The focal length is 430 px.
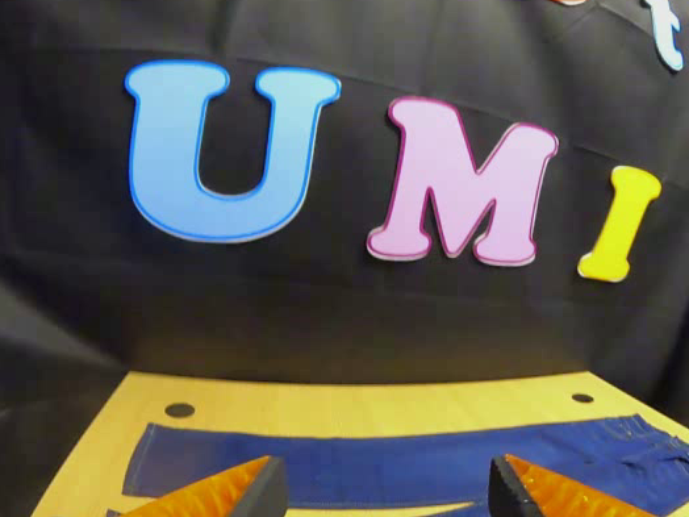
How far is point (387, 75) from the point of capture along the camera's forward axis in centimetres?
59.6

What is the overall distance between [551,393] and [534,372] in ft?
0.254

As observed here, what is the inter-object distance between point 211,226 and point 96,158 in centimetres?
23.5

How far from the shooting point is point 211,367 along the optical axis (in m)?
0.734

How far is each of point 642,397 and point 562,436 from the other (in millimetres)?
545

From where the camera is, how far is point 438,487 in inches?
19.09

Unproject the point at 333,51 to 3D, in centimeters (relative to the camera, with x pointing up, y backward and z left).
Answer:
(35.9, -56.9, 2.6)

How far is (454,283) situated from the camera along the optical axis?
2.432ft

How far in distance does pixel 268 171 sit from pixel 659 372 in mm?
1146

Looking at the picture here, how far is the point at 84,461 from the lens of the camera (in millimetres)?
440

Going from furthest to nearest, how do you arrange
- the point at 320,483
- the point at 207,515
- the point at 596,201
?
the point at 596,201 → the point at 320,483 → the point at 207,515

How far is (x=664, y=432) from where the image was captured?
0.579 metres

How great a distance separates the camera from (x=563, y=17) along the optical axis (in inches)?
24.03

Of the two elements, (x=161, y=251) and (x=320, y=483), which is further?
(x=161, y=251)

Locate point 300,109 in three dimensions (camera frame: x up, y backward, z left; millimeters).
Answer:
(249, -581, 70)

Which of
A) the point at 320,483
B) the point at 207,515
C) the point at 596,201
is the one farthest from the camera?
the point at 596,201

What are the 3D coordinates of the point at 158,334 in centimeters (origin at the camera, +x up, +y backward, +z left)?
(-15.1, -68.8, 33.8)

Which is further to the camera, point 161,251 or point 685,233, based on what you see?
point 685,233

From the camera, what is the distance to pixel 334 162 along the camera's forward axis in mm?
627

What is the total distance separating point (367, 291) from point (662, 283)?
0.753 meters

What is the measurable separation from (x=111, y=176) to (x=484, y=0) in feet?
2.339

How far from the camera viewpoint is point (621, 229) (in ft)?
2.504

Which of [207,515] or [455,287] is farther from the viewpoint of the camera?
[455,287]
